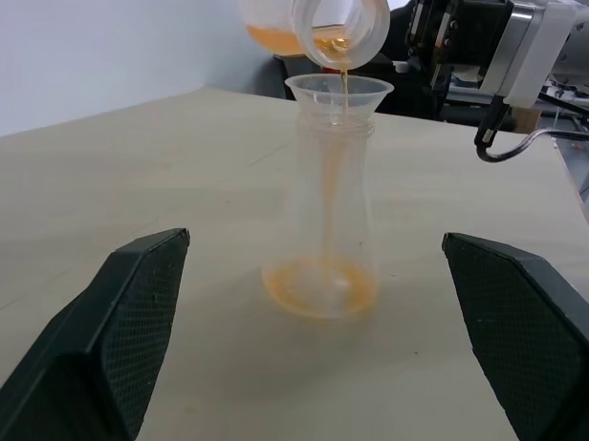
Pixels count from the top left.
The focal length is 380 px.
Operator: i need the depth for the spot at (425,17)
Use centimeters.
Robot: 23.6 centimeters from the camera.
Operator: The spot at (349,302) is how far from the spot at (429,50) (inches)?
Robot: Approximately 6.9 inches.
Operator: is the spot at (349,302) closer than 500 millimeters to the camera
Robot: Yep.
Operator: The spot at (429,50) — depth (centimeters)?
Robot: Estimated at 23.2 centimeters.
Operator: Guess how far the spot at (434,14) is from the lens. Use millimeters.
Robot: Looks like 229 millimeters.
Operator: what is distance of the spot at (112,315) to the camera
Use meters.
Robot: About 0.061 meters.
